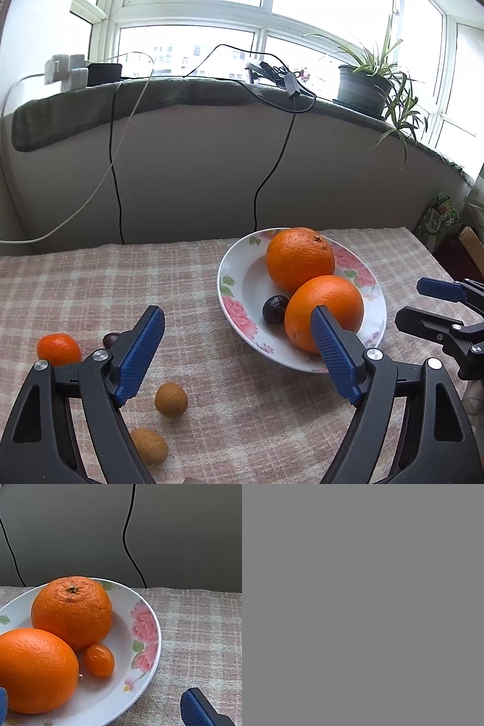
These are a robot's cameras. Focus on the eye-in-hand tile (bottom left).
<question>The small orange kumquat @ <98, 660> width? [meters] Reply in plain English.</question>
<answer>In reality, the small orange kumquat @ <98, 660> is 0.025 m wide.</answer>
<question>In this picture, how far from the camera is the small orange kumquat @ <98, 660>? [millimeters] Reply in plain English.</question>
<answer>In camera coordinates, the small orange kumquat @ <98, 660> has a depth of 190 mm.</answer>
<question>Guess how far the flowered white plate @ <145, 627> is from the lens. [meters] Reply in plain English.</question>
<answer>In this image, the depth of the flowered white plate @ <145, 627> is roughly 0.200 m.</answer>
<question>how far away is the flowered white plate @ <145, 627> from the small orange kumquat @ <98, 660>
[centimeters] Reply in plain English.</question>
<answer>The distance of the small orange kumquat @ <98, 660> from the flowered white plate @ <145, 627> is about 4.8 cm.</answer>
